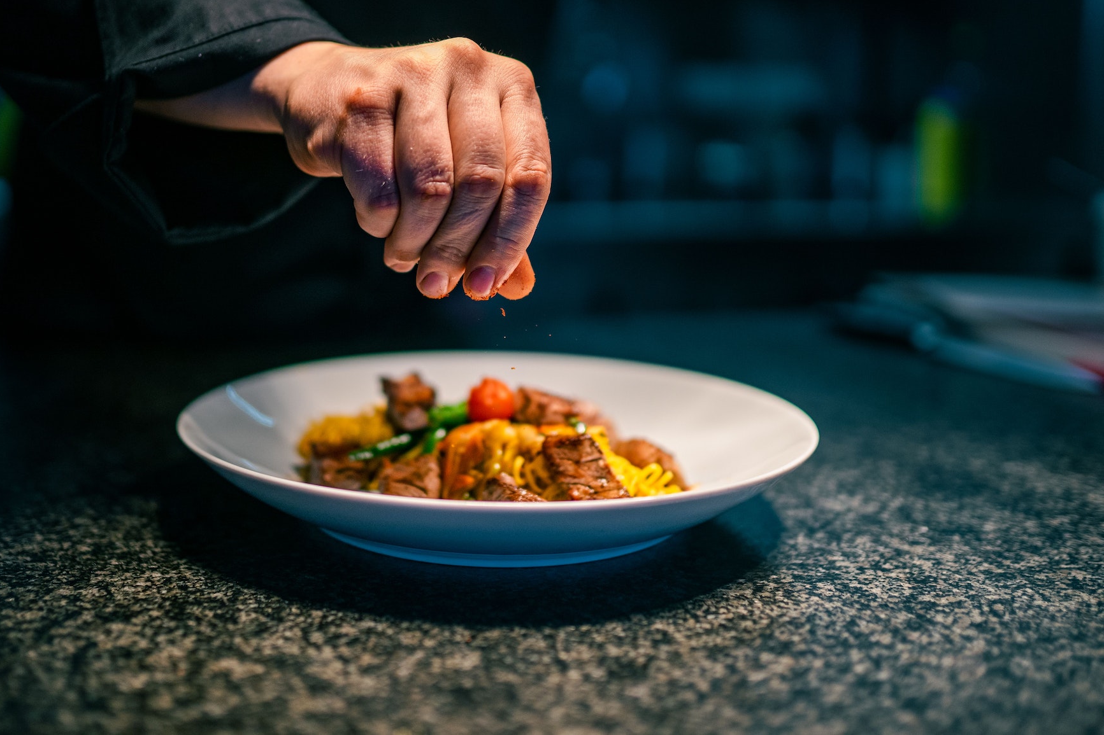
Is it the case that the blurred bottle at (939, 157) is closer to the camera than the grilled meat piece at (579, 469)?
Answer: nope
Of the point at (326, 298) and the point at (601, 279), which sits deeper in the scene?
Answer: the point at (601, 279)
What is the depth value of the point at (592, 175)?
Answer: approximately 1.87 metres
